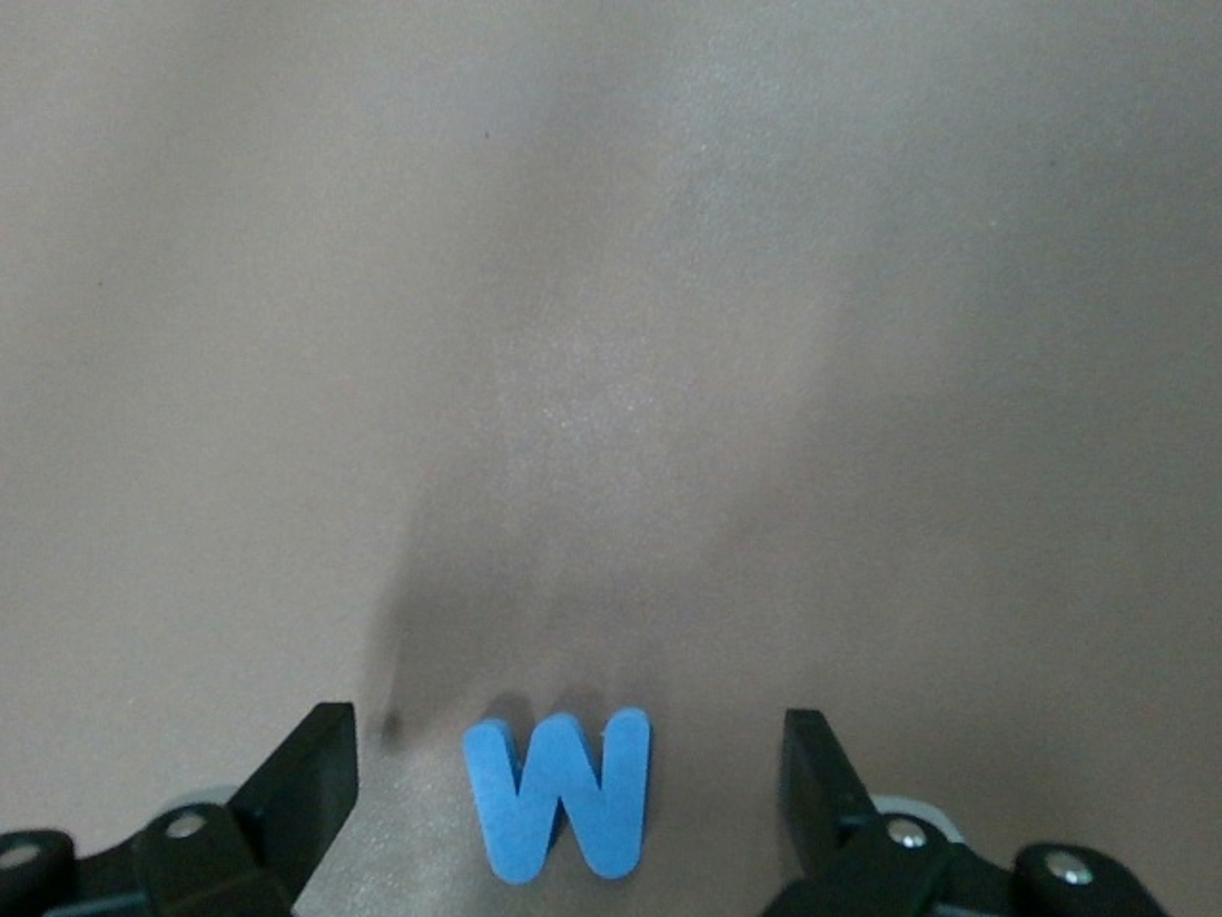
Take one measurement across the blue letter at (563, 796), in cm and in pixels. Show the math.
Actual span ≈ 3.4 cm
Endpoints: (475, 802), (643, 792)
Span in pixels = √((643 − 475)² + (802 − 792)²) = 168 px
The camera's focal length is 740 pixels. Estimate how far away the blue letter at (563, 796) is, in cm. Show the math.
Depth = focal length × actual span ÷ span in pixels = 740 × 3.4 ÷ 168 = 15.0 cm
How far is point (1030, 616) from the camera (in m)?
0.150
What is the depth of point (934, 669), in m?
0.150
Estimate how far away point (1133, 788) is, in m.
0.144
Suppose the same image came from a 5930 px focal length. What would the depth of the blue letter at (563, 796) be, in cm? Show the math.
Depth = focal length × actual span ÷ span in pixels = 5930 × 3.4 ÷ 168 = 120.0 cm
